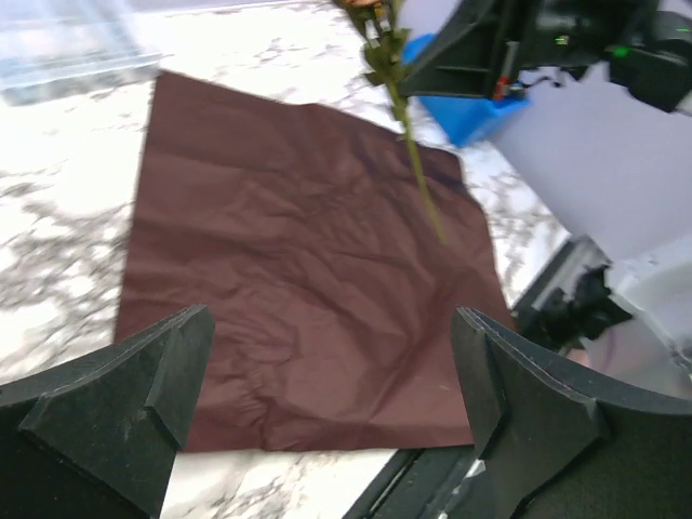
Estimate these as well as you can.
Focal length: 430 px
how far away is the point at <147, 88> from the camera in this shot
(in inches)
Around 22.9 in.
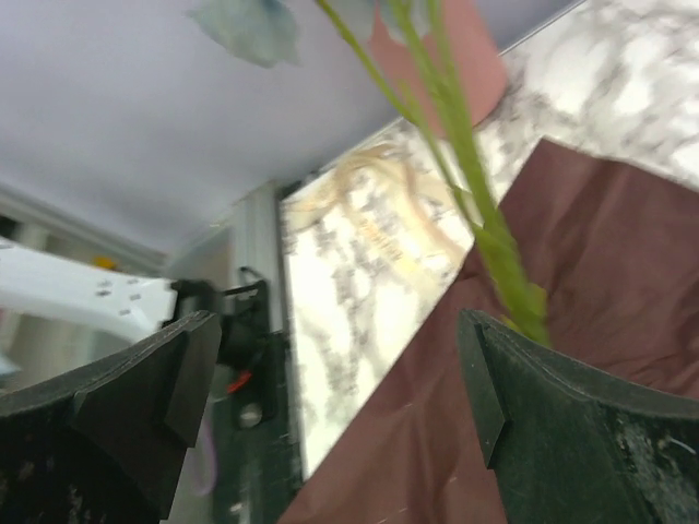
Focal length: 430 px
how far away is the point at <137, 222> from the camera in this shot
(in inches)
Around 29.6 in.
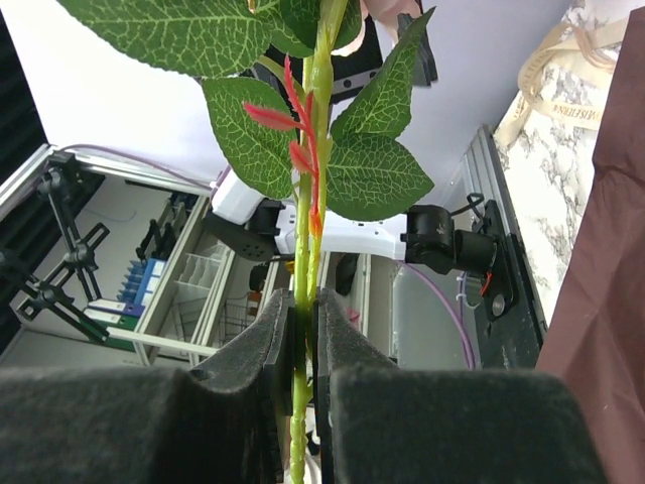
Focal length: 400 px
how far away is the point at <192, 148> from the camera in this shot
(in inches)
Around 34.4 in.
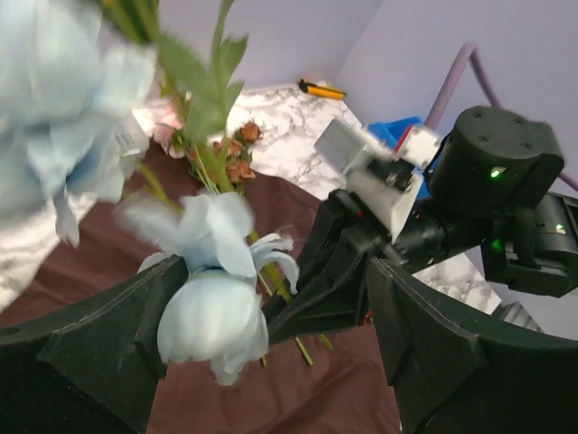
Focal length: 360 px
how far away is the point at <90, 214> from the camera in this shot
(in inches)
Around 20.2 in.
